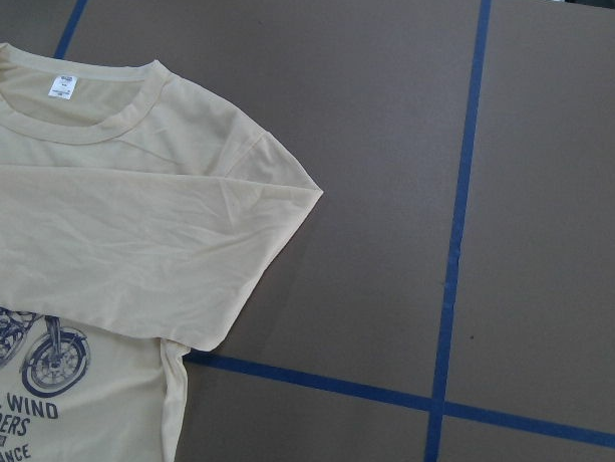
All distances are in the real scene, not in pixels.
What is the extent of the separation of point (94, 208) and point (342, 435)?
279mm

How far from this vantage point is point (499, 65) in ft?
1.441

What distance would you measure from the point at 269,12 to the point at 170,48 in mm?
104

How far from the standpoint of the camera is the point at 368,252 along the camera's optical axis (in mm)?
391

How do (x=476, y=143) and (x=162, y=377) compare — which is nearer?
(x=162, y=377)

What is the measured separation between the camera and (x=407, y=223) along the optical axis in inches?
15.63

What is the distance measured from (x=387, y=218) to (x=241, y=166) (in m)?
0.138

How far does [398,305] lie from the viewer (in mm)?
377

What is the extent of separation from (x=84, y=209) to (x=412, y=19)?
35.7 centimetres

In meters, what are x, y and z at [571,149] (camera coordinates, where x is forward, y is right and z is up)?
(0.414, 0.236, 0.073)

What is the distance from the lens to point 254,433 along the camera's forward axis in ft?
1.155

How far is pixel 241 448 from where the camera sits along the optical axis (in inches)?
13.74

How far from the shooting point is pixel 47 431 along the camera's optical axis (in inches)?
13.84

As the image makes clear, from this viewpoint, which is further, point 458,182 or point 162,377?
point 458,182

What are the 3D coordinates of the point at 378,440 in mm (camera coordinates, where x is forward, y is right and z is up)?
(349, 53, -157)

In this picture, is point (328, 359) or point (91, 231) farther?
point (91, 231)

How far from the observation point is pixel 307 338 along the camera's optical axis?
1.220ft

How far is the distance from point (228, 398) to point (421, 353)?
6.11 inches

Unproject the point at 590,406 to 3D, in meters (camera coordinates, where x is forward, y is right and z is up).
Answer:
(0.353, 0.215, -0.133)

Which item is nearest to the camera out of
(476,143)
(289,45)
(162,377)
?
(162,377)

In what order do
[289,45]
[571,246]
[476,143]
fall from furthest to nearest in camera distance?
[289,45] > [476,143] > [571,246]

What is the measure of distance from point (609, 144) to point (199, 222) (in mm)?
371

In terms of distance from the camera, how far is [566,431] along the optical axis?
34.8 cm
